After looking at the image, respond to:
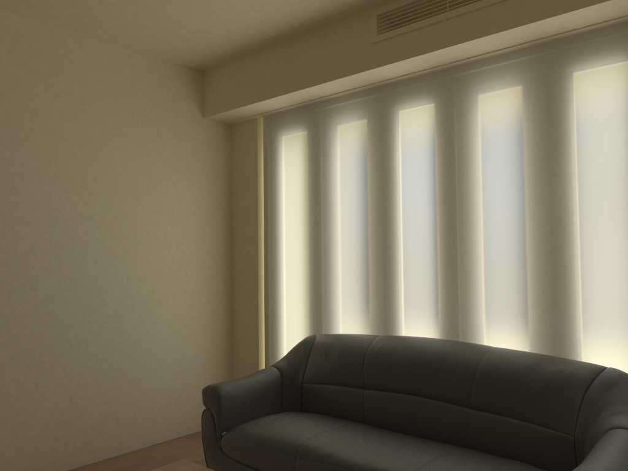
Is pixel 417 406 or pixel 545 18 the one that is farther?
pixel 417 406

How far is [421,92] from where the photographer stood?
3534 millimetres

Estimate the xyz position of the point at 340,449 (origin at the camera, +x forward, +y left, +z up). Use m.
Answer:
(2.69, -0.13, -1.06)

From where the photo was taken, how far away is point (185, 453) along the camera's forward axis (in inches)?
155

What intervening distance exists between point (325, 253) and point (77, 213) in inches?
69.7

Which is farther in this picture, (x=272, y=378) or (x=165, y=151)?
(x=165, y=151)

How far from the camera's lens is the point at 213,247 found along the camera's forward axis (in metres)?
4.64

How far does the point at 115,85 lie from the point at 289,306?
6.94ft

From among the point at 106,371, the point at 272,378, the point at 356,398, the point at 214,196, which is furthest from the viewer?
the point at 214,196

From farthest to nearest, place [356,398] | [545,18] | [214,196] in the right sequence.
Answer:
[214,196]
[356,398]
[545,18]

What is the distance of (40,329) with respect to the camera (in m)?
3.55

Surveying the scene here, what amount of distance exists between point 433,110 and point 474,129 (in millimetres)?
322

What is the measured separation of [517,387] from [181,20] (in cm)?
303

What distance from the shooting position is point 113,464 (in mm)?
3750

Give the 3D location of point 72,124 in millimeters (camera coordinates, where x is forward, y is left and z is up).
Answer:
(3758, 1672, 765)

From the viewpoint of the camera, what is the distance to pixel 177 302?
4350 millimetres

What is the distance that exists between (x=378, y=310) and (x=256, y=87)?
1.93 m

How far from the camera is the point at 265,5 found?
343 cm

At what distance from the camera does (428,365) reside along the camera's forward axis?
3.01 meters

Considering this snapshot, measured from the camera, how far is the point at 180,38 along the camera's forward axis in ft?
12.9

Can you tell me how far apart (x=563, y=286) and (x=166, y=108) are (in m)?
3.16

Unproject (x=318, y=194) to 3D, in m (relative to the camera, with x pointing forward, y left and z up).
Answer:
(4.10, -0.03, 0.31)
